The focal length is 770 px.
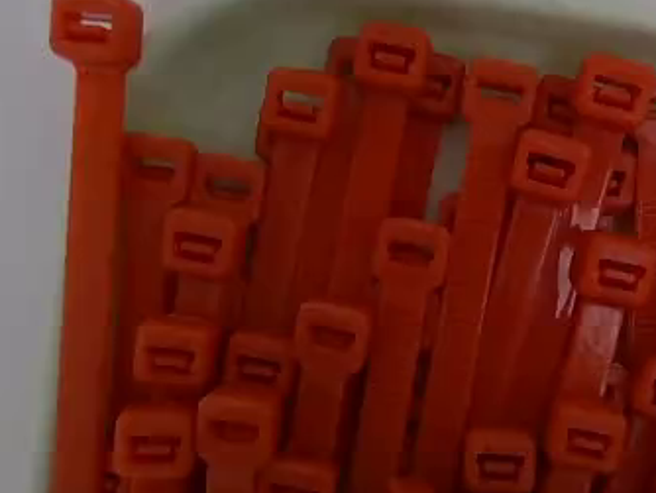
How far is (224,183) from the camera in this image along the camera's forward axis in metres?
0.104

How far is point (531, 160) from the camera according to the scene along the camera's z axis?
9.7 cm

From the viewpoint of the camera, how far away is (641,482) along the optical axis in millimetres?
93

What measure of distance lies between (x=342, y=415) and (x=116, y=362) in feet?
0.097

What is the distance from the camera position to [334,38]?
103mm

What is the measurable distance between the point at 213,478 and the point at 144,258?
29 millimetres

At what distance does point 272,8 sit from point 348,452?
5.9cm

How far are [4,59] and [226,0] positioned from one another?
0.114 feet

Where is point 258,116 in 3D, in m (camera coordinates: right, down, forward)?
(-0.009, -0.017, 0.104)

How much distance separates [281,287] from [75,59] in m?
0.037

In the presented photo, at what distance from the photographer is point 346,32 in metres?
0.103

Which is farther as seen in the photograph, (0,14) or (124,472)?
(0,14)

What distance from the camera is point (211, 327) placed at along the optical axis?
100mm

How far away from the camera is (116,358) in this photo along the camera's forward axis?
0.103 meters

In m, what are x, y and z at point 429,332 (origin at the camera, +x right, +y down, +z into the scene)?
(0.013, 0.011, 0.100)

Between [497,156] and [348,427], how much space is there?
40 mm

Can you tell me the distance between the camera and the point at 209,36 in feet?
0.346

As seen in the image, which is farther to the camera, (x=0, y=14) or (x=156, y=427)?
(x=0, y=14)

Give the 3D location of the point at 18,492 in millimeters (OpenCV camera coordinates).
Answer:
(-43, 35, 115)

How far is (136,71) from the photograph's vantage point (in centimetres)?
10.6
